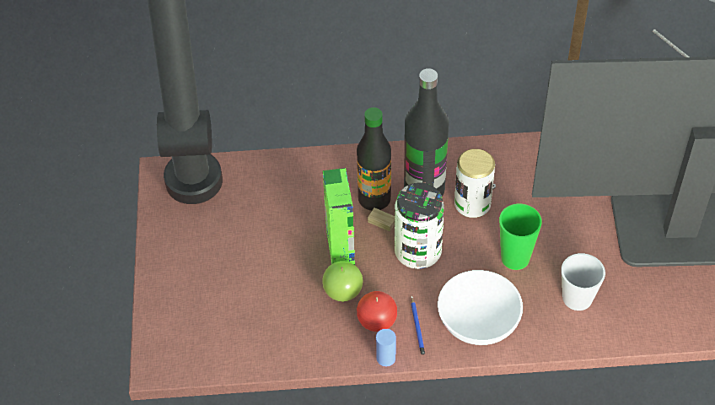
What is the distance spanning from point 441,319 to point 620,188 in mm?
382

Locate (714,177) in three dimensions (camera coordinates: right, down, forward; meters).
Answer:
(0.592, -0.041, 2.100)

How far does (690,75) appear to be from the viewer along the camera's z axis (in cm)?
194.0

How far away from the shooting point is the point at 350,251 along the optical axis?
218.3 centimetres

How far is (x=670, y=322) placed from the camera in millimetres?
2141

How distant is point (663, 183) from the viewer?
2153 millimetres

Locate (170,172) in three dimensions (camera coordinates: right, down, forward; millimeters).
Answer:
(-341, -55, 2314)

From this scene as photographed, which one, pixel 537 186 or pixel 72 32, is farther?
pixel 72 32

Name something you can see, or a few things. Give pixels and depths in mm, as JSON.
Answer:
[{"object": "can", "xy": [474, 182], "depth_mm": 2197}, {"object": "cup", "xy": [518, 234], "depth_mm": 2213}]

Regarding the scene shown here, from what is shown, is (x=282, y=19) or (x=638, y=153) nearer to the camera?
(x=638, y=153)

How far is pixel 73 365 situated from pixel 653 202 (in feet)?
4.463

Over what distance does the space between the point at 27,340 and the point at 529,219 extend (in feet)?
4.305

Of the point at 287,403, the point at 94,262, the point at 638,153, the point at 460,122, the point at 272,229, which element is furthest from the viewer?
the point at 460,122

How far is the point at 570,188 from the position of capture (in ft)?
7.088

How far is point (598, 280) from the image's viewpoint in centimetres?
213.4

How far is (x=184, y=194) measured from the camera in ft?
7.502

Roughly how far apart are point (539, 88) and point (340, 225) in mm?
1373

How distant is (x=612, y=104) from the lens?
1.990m
